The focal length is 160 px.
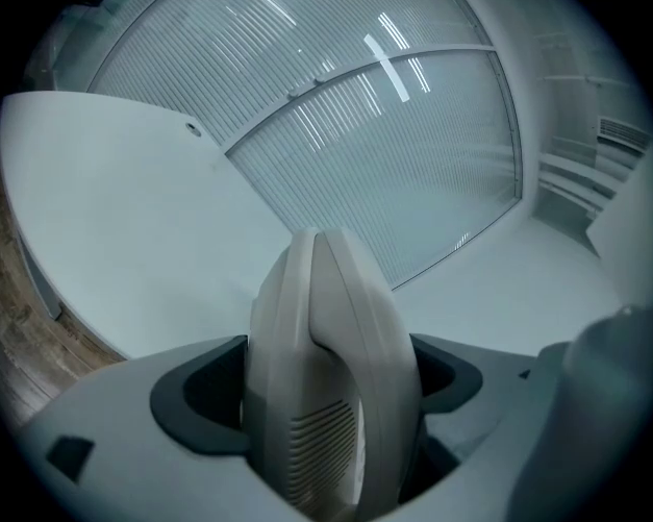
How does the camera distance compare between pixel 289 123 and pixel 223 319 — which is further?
pixel 289 123

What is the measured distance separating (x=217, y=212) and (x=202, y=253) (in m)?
0.137

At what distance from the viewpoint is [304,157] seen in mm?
551

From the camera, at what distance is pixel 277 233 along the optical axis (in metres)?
0.556

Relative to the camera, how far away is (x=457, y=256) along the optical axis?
863mm

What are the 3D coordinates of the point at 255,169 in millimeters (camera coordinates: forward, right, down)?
(543, -282, -364)

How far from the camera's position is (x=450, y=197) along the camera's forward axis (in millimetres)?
692

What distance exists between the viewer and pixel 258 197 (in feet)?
1.868

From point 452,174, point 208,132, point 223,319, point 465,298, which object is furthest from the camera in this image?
point 465,298

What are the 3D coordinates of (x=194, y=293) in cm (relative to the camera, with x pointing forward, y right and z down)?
(17.9, -18.3, 4.5)

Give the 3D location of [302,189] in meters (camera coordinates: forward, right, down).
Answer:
(0.612, -0.099, -0.297)

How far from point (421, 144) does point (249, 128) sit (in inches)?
28.31

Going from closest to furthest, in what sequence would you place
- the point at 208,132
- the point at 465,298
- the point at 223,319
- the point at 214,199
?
the point at 223,319, the point at 214,199, the point at 208,132, the point at 465,298

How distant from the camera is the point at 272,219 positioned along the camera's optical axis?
0.582 m

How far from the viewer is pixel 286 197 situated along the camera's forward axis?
24.42 inches

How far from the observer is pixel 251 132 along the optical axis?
464 millimetres

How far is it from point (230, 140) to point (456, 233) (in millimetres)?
1270

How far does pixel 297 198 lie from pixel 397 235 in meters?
0.537

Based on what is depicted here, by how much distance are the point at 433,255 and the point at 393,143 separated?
27.79 inches

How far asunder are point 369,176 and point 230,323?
0.696m

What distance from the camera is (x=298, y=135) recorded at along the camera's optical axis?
505 millimetres

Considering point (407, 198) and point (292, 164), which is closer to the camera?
point (292, 164)
